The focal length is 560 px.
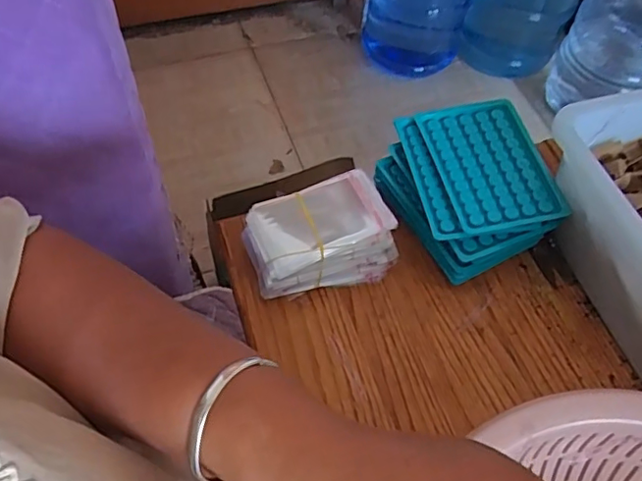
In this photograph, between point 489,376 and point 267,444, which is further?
point 489,376

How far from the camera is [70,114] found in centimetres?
40.7

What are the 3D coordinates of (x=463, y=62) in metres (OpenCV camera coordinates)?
(0.341, -0.425, 1.338)

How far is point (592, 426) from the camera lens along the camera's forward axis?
315 mm

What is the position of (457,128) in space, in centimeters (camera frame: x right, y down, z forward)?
(12.2, -10.0, 50.1)

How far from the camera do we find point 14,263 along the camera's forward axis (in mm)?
270

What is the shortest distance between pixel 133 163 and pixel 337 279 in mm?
196

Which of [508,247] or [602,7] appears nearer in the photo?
[508,247]

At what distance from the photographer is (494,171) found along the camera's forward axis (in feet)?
1.572

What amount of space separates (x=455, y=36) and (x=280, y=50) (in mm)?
424

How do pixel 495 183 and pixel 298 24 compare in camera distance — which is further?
pixel 298 24

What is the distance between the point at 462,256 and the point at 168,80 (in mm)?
1074

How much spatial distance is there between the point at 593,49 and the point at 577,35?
50 millimetres

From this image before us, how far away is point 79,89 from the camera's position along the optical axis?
1.312 ft

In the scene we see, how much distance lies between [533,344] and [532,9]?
974 mm

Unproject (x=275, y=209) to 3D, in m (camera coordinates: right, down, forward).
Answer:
(-0.037, -0.025, 0.456)

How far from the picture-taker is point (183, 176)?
121.6cm

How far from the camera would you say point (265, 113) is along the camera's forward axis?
1279 millimetres

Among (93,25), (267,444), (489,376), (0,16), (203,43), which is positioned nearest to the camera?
(267,444)

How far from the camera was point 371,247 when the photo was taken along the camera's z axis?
0.451m

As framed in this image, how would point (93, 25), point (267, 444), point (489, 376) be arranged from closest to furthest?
point (267, 444), point (93, 25), point (489, 376)

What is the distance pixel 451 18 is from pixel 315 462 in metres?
1.236

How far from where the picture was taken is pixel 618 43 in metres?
1.201
